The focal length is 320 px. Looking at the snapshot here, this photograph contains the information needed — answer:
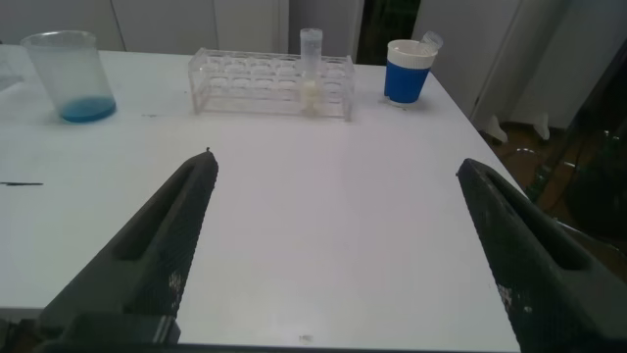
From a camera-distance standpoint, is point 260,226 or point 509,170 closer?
point 260,226

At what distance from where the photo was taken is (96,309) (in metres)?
0.063

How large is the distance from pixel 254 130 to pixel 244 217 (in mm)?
167

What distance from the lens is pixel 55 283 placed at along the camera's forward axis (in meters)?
0.260

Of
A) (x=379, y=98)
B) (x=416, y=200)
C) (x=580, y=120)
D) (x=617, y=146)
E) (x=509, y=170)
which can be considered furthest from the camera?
(x=509, y=170)

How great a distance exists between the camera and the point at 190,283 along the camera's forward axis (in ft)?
0.882

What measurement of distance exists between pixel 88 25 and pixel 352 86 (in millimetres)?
1332

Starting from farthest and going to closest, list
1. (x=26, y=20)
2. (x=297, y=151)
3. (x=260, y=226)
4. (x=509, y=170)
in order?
(x=509, y=170) → (x=26, y=20) → (x=297, y=151) → (x=260, y=226)

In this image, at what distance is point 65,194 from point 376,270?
0.334 meters

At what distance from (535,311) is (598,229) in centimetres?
168.2

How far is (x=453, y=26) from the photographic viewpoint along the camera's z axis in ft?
4.689

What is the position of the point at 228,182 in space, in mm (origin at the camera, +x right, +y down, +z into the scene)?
(-95, 3, 367)

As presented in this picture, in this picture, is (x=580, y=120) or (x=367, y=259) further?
(x=580, y=120)

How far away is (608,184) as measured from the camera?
1.278 m

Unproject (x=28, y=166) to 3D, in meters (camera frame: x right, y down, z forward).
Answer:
(-0.332, -0.016, 0.370)

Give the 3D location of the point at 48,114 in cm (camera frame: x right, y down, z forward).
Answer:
(-38.4, -9.6, 45.9)

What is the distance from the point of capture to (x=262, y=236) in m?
0.311

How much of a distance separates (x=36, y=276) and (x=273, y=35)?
3.255 ft

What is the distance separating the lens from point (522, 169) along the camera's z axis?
1577 mm

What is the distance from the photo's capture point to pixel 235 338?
0.236m

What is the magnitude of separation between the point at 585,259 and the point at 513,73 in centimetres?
194.6

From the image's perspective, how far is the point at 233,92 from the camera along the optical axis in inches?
18.89

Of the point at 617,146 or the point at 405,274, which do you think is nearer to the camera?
the point at 405,274
